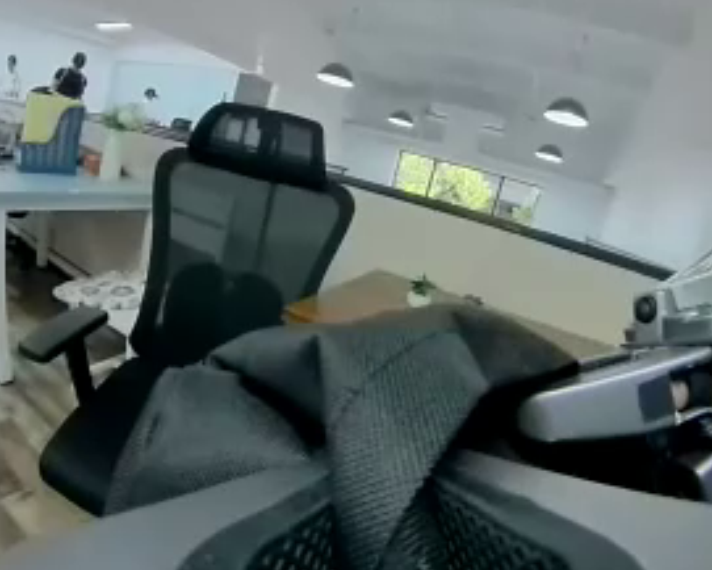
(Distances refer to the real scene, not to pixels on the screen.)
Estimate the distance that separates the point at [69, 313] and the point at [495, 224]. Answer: ~1.198 meters
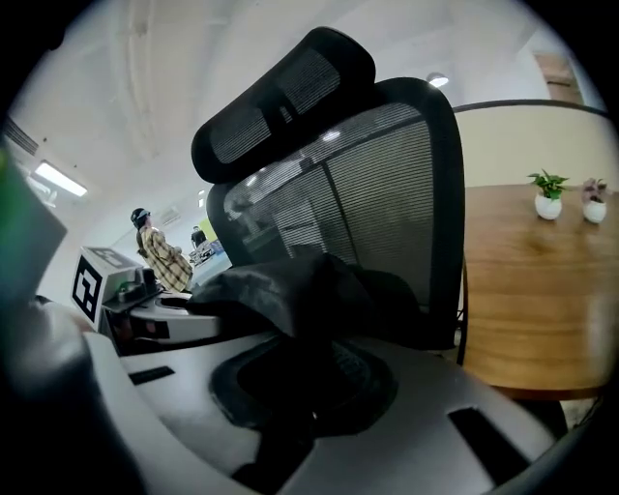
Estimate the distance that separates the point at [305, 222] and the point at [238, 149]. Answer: ~0.200 meters
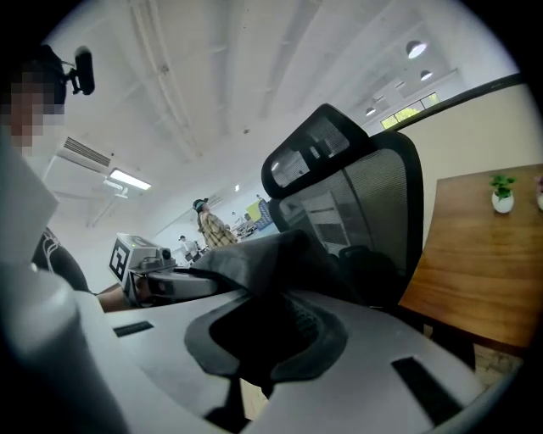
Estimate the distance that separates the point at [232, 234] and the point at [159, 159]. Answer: ~2.777 meters
